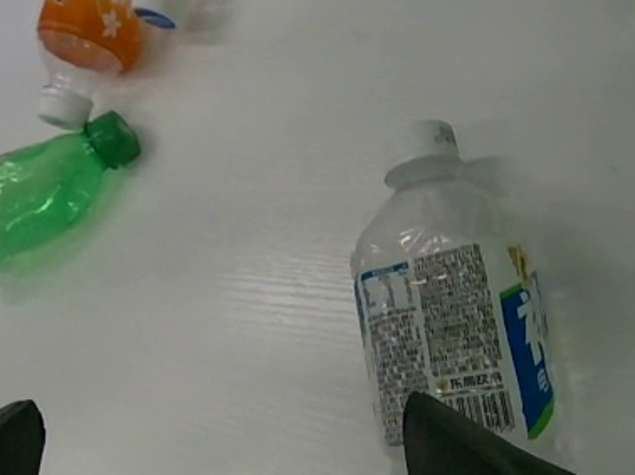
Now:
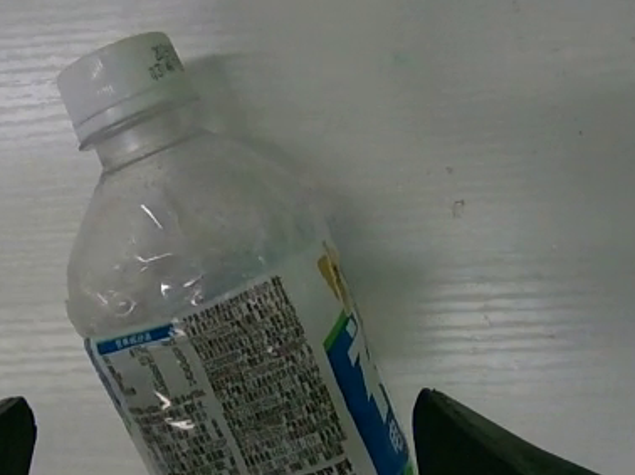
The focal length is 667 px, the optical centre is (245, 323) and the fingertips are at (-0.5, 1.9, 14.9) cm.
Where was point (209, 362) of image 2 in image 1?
[423, 290]
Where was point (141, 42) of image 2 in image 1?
[433, 122]
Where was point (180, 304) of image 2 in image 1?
[415, 252]
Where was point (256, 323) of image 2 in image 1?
[457, 267]
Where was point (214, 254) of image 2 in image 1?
[444, 228]
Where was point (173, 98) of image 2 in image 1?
[445, 154]
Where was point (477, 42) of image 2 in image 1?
out of view
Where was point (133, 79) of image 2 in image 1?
[422, 138]
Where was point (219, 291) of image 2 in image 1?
[440, 246]
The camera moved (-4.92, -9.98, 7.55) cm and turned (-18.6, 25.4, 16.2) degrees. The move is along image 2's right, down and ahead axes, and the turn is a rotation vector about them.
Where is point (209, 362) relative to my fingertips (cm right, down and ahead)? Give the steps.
In image 1: (423, 290)
Lens distortion: small
With the camera's turn undone = (423, 290) rotated by (18.6, -25.4, -16.2) degrees = (75, 53)
Parallax in y = 53 − 362 = -309 px
Pixels from centre = 53 − 323 = -270 px
Depth = (focal length × move down − pixels from centre × move ahead) ÷ parallax = (667 × (-9.98) − (-270) × 7.55) ÷ (-309) = (-6656.66 − (-2038.5)) ÷ (-309) = -4618.16 ÷ (-309) = 14.9 cm
Right of the camera = (x − centre x) × depth ÷ focal length = (209 − 245) × 14.9 ÷ 667 = -0.8 cm
Down from the camera = (y − centre y) × depth ÷ focal length = (362 − 323) × 14.9 ÷ 667 = 0.9 cm
From the fingertips = (right, down, depth) − fingertips = (-0.8, 0.9, 14.9) − (-0.5, 1.9, 14.9) = (-0.3, -1.0, 0.0) cm
Between the fingers? maybe
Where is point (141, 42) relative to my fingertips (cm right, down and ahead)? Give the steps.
In image 1: (433, 122)
Lens distortion: small
With the camera's turn undone = (433, 122) rotated by (18.6, -25.4, -16.2) degrees = (29, -158)
Parallax in y = -158 − 42 = -200 px
Pixels from centre = -158 − 323 = -481 px
Depth = (focal length × move down − pixels from centre × move ahead) ÷ parallax = (667 × (-9.98) − (-481) × 7.55) ÷ (-200) = (-6656.66 − (-3631.55)) ÷ (-200) = -3025.11 ÷ (-200) = 15.1 cm
Right of the camera = (x − centre x) × depth ÷ focal length = (141 − 245) × 15.1 ÷ 667 = -2.4 cm
Down from the camera = (y − centre y) × depth ÷ focal length = (42 − 323) × 15.1 ÷ 667 = -6.4 cm
From the fingertips = (right, down, depth) − fingertips = (-2.4, -6.4, 15.1) − (-0.5, 1.9, 14.9) = (-1.9, -8.3, 0.2) cm
Between the fingers? no
